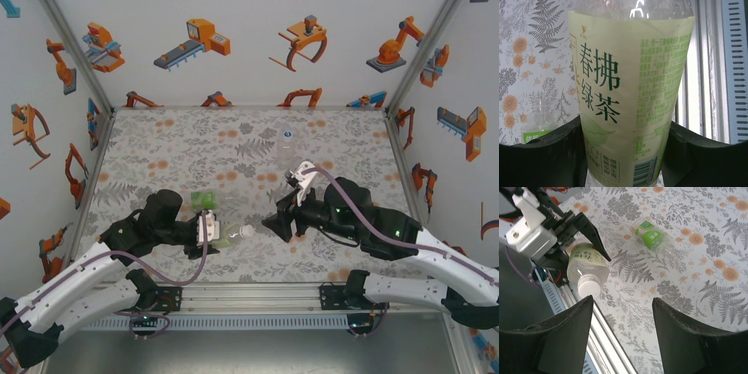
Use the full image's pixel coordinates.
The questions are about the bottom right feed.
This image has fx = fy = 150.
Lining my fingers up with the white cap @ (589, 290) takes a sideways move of 4.3 cm to the left.
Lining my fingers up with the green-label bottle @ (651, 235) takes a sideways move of 8.2 cm to the right.
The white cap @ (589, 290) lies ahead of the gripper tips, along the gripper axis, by 3.3 cm.
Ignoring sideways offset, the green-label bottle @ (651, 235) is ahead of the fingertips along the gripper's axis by 31.7 cm.
